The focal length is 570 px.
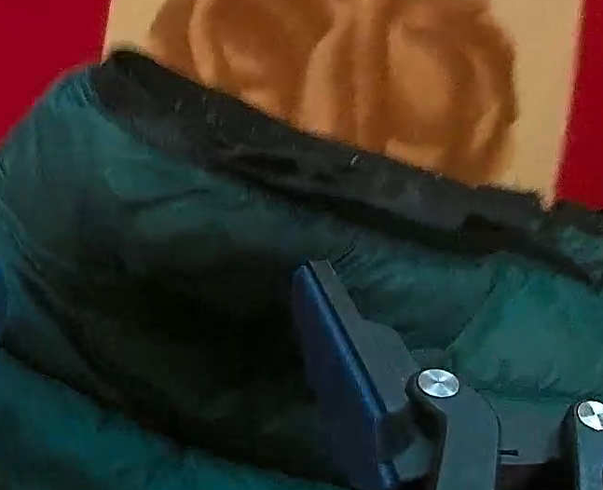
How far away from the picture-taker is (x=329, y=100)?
277mm

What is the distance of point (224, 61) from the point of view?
26.2 centimetres

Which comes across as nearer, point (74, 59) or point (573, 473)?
point (573, 473)

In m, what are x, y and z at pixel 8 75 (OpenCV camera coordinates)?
(-0.144, -0.082, 0.250)

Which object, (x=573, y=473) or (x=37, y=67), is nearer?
(x=573, y=473)

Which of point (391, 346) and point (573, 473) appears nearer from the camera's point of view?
point (573, 473)

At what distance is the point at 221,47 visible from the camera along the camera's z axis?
260mm

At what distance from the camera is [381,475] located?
79mm

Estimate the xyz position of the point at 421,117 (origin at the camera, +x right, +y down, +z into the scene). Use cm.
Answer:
(6.3, -6.2, 28.8)

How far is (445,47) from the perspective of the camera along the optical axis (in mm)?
278

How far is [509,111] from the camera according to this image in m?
0.30

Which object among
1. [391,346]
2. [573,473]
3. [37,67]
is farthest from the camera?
[37,67]

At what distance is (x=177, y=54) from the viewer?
258 millimetres

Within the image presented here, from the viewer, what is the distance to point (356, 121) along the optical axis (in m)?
0.28

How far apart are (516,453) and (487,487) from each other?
0.02 meters

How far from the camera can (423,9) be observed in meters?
0.27

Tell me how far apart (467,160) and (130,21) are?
189mm

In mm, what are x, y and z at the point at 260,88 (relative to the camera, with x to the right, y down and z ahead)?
(-19, -74, 269)

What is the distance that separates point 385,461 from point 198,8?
0.23 metres

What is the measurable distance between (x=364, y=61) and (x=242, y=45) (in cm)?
6.1

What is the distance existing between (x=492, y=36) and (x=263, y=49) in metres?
0.12

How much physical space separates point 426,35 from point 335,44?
4.9 cm

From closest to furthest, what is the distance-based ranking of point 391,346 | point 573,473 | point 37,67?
point 573,473, point 391,346, point 37,67
